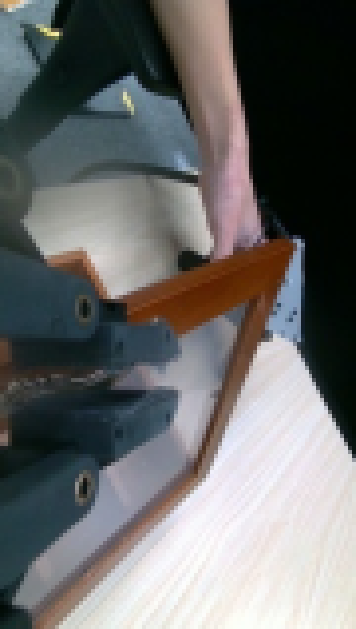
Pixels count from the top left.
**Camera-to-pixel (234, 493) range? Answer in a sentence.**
The camera is 0.388 metres from pixel (234, 493).

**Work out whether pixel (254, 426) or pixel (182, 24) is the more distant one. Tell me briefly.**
Farther: pixel (254, 426)

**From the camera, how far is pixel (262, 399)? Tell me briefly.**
Somewhere near 0.468 metres.

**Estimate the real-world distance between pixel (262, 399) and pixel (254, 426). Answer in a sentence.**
The distance is about 0.039 metres.

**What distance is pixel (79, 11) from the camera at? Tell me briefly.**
Approximately 0.439 metres.

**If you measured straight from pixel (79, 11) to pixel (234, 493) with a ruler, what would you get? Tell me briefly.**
About 0.537 metres.

